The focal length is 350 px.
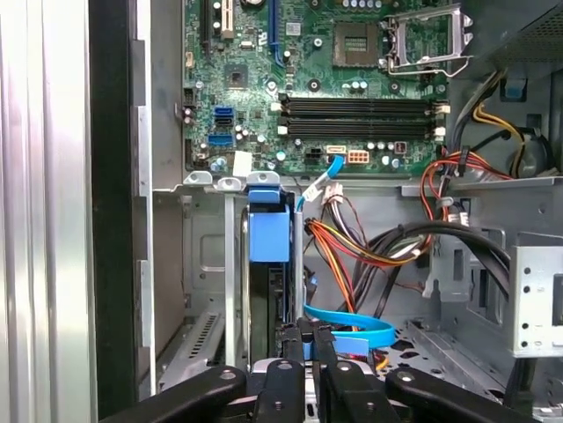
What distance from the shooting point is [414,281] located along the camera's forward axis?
13.65 inches

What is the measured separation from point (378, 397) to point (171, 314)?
0.226m

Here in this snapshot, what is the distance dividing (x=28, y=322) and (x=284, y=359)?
33.7 cm

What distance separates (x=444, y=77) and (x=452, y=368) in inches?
9.85

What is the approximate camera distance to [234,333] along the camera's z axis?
0.625ft

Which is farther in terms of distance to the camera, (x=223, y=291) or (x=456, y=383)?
(x=223, y=291)

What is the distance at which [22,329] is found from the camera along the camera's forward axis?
339 mm

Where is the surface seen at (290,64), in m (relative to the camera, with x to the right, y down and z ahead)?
(0.009, -0.139, 0.319)

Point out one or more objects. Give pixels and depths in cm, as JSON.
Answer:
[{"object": "disk", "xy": [268, 265], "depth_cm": 19.0}]

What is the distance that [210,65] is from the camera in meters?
0.308

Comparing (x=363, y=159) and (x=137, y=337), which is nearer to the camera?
(x=137, y=337)

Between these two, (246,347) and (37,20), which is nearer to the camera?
(246,347)

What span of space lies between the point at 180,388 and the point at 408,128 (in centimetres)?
29.4

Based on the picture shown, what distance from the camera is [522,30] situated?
0.239 m

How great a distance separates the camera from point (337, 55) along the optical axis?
1.044ft

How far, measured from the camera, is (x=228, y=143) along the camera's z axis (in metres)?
0.315

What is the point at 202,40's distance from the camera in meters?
0.306

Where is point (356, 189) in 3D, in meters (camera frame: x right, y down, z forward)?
(0.072, -0.026, 0.335)
